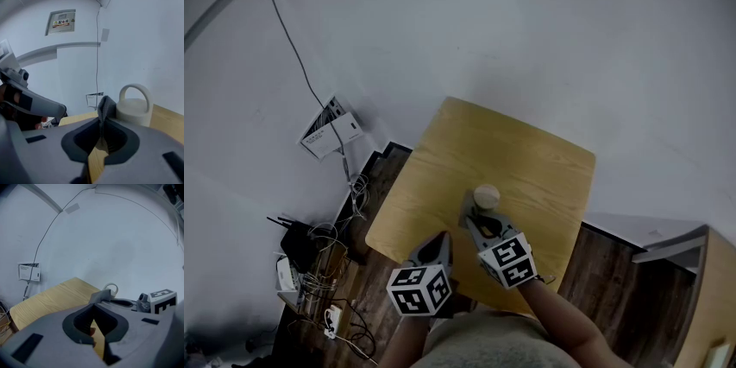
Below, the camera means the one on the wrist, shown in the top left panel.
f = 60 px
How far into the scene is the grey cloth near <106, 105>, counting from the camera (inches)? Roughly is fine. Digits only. 4
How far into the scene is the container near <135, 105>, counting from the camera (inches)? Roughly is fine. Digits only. 3
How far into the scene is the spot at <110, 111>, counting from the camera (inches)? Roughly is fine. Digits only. 4
